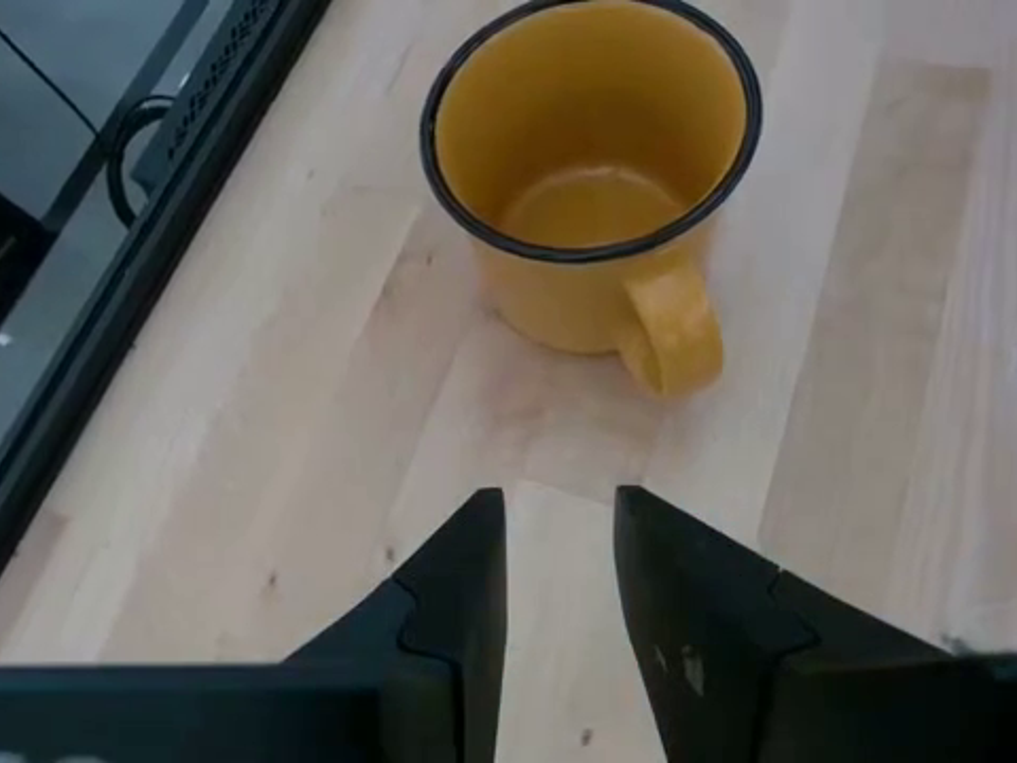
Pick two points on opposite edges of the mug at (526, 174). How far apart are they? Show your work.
True size ~ 9.9 cm
Opposite edges: (422, 158), (717, 205)
Apparent size = sqrt((717 - 422)**2 + (205 - 158)**2) = 299 px
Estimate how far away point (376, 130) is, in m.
0.368
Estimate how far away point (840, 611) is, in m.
0.066
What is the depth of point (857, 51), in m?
0.334
